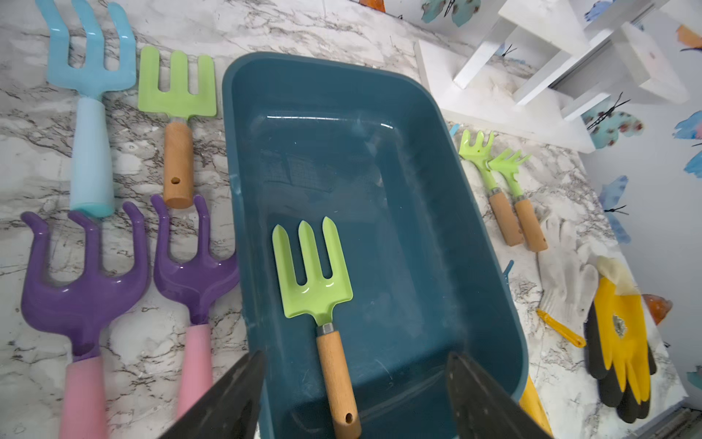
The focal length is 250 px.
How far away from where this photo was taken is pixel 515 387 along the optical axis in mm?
216

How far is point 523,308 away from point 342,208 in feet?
0.953

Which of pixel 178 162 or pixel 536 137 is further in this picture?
pixel 536 137

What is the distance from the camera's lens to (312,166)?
293 mm

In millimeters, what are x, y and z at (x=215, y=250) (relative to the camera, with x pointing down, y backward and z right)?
(24, -232, -131)

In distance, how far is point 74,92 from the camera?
23.1 centimetres

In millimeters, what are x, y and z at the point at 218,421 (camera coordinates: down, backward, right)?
(51, -68, -38)

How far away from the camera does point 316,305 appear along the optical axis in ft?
0.783

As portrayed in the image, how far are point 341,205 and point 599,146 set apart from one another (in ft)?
2.159

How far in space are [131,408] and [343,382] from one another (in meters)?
0.157

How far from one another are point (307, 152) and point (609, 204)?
0.679m

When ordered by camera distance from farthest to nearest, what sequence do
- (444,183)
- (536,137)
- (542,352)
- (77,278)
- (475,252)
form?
(536,137)
(542,352)
(444,183)
(475,252)
(77,278)

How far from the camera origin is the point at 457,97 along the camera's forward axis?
17.05 inches

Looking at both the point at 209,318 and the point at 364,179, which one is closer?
the point at 209,318

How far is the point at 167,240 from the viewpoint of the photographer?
0.711ft

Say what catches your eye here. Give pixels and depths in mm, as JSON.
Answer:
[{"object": "green fork", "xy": [176, 126], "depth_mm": 235}, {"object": "hand rake", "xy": [312, 273], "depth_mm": 248}]

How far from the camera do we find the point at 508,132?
478 mm

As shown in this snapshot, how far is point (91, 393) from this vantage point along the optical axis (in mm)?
164
